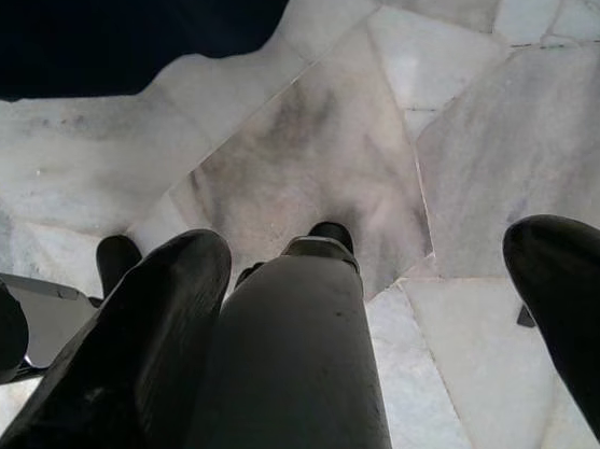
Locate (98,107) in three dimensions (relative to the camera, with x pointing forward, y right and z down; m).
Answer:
(0.620, -0.290, -0.169)

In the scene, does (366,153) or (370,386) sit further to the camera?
(366,153)

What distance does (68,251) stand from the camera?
2.132 ft

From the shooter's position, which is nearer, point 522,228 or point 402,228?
point 522,228

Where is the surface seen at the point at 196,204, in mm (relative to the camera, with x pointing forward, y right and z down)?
(622, -147, -29)

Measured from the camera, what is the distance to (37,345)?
372mm

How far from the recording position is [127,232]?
0.64 m

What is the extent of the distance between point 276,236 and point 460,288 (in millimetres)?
263

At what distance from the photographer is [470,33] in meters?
0.56

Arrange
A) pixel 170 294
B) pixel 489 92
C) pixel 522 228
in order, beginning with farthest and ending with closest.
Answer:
pixel 489 92, pixel 522 228, pixel 170 294

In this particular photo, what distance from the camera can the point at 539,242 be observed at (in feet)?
0.29

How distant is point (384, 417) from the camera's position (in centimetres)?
11.3

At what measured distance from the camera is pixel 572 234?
0.08m

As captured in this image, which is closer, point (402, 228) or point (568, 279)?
point (568, 279)

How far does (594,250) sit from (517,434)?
2.146 feet

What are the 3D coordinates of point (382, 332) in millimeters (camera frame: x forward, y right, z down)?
(613, 117, 152)

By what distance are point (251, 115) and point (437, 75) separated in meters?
0.26

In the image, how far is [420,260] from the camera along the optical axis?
59.6cm

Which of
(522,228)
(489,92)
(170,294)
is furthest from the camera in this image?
(489,92)

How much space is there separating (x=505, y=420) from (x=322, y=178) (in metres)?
0.42

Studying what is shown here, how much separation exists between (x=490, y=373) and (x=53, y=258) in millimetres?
657

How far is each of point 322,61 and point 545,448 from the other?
61.5 cm

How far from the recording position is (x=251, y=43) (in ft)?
1.91
